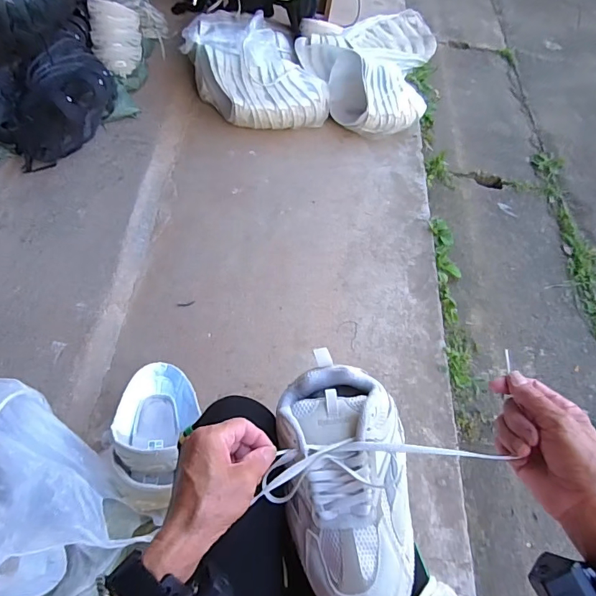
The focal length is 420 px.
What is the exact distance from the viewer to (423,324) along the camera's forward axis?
3.253ft

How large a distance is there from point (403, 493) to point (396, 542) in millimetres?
47

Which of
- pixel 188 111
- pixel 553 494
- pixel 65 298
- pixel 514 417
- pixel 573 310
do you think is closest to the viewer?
pixel 553 494

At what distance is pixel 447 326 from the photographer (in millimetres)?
997

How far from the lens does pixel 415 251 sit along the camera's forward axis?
109.6 cm

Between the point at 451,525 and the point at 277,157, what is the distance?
101.4 centimetres

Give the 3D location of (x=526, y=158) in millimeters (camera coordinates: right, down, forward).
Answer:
(717, -439, 1315)

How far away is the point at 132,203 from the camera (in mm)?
1106

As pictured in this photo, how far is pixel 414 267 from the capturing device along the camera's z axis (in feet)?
3.518

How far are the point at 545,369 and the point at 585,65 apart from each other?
1.267 meters

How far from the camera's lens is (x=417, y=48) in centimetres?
136.3

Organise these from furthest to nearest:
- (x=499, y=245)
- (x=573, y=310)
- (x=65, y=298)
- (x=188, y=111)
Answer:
1. (x=188, y=111)
2. (x=499, y=245)
3. (x=573, y=310)
4. (x=65, y=298)

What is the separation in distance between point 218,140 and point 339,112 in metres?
0.377

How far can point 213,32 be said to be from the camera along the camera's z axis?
1.190m

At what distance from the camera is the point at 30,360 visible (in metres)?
0.875

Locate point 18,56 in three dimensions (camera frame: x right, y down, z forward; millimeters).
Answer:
(-775, -670, 1180)

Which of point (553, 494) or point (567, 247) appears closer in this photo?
point (553, 494)

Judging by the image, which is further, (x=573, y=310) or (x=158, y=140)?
(x=158, y=140)

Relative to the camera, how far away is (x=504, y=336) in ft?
3.333

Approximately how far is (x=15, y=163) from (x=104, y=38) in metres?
0.497

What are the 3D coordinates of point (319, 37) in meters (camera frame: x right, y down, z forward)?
(0.064, -0.775, 1.253)

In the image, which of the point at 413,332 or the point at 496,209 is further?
the point at 496,209

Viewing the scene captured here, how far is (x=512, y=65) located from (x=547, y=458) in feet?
5.697
